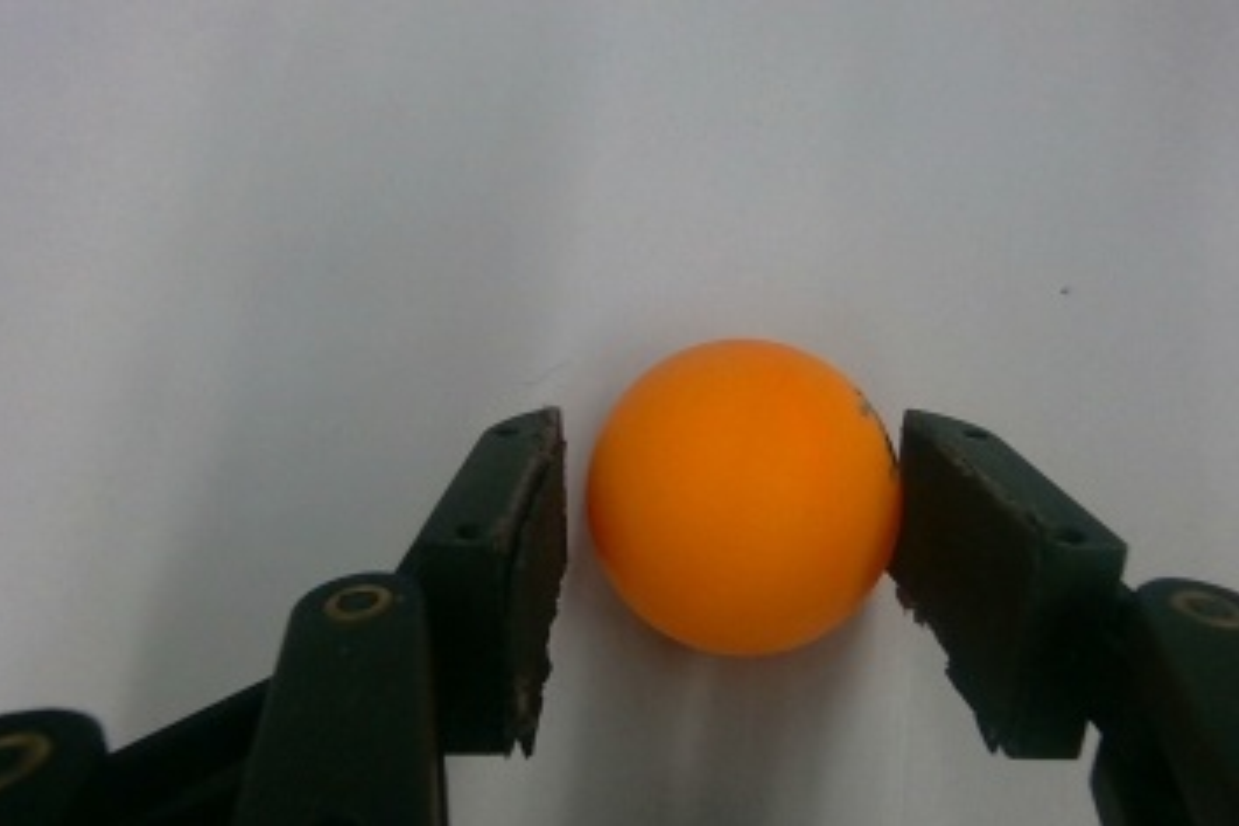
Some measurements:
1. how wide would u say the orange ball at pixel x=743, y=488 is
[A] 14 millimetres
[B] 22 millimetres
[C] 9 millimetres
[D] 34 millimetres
[D]
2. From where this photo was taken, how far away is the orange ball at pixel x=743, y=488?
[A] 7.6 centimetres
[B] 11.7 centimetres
[A]
